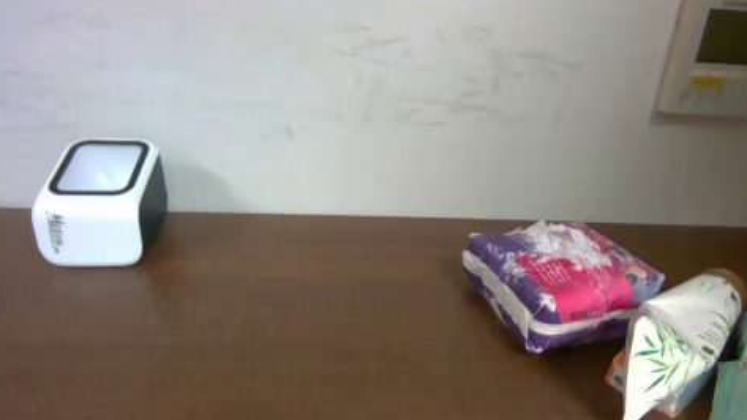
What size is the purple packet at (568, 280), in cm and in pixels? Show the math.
True size ≈ 13.6 cm
Edges: (485, 296), (648, 266)
Size in the image = √((648 - 485)² + (296 - 266)²) = 166 px
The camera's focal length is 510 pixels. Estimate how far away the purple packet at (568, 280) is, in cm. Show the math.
Distance from the camera = focal length × true size / size in the image = 510 × 13.6 / 166 = 41.8 cm
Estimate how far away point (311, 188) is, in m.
0.611
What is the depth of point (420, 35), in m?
0.546
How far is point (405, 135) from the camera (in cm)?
59.4
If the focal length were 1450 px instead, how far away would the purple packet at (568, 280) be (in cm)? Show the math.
Distance from the camera = focal length × true size / size in the image = 1450 × 13.6 / 166 = 118.8 cm
